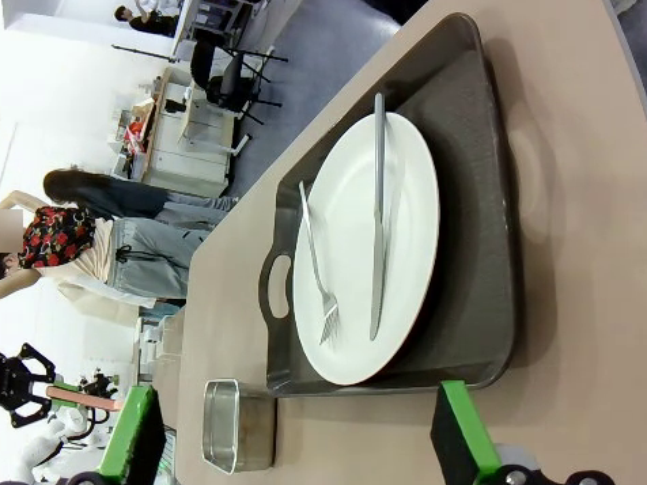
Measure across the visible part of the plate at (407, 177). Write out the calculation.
Actual size ~ 26.0 cm
Opposite edges: (354, 383), (379, 94)
Size in pixels = sqrt((379 - 354)**2 + (383 - 94)**2) = 290 px
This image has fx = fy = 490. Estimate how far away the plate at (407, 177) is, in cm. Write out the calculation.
Distance = focal length * actual size / size in pixels = 490 * 26.0 / 290 = 43.9 cm
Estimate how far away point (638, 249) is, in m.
0.222
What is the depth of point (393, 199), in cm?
42.1
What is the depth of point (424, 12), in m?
0.443
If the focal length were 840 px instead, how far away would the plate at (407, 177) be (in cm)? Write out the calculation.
Distance = focal length * actual size / size in pixels = 840 * 26.0 / 290 = 75.3 cm
